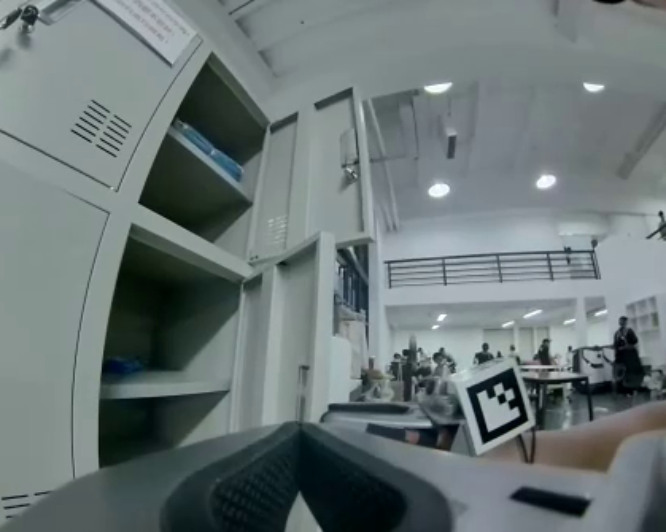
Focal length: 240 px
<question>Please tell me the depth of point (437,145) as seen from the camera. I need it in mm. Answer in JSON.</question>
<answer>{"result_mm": 4670}</answer>
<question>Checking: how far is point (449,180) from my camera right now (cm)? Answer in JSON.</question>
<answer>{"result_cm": 551.0}</answer>
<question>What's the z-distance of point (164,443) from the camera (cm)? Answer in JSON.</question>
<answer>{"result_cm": 43.3}</answer>
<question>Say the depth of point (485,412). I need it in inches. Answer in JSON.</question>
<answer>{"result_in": 6.5}</answer>
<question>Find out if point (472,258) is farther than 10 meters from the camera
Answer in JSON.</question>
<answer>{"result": false}</answer>
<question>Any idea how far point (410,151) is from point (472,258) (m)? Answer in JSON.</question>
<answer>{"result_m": 3.169}</answer>
